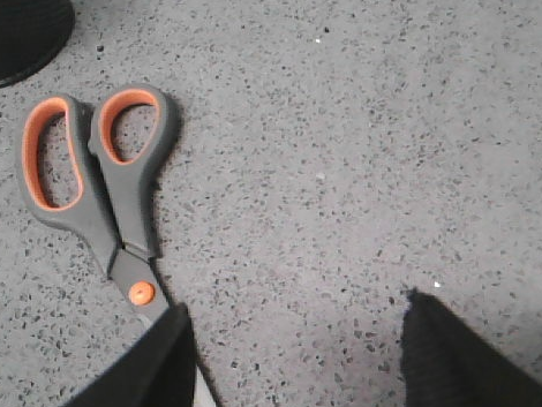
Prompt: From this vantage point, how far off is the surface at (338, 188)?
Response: 253 millimeters

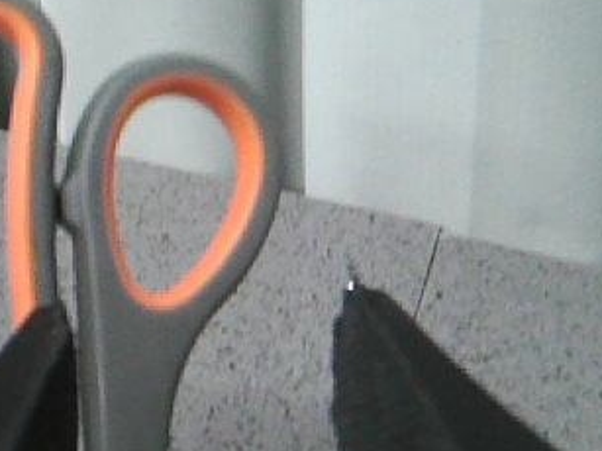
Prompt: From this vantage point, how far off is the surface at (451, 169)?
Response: 384 millimeters

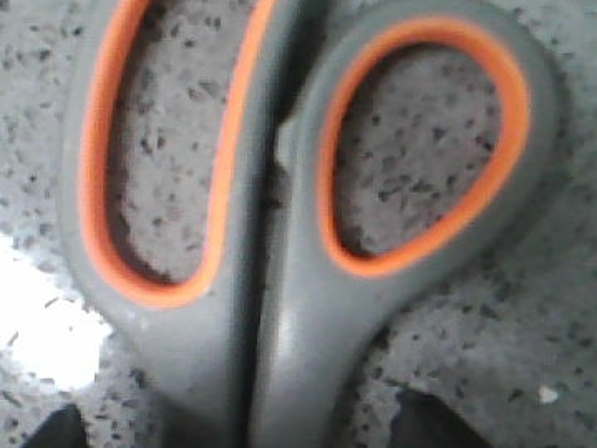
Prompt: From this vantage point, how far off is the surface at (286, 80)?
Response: 132 millimeters

